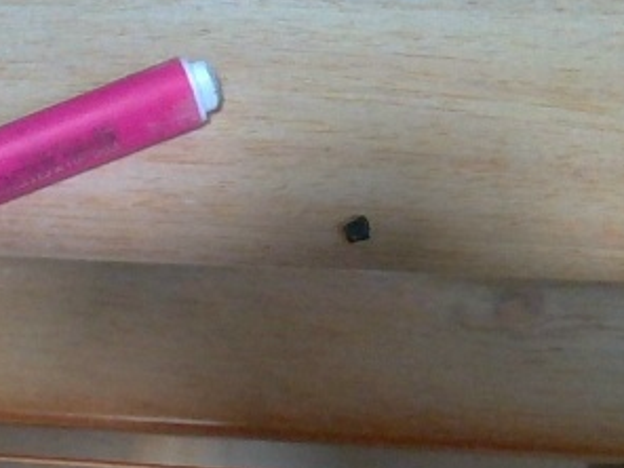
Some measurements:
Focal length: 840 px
Question: Tell me if point (220, 332) is nearer to the camera than 20 cm. Return a boolean.
Answer: True

Question: Compute the depth of point (513, 47) in camera coordinates. A rough figure will do.
Answer: 20 cm.

Question: Point (464, 146) and point (296, 184): distance? A rough figure will do.
Answer: 4 cm.

Question: How far is point (148, 184) from where the picture was taken? A rough figure will do.
Answer: 18 cm.

Question: So how far away from us is point (296, 184) in this picture? A rough figure will do.
Answer: 18 cm.

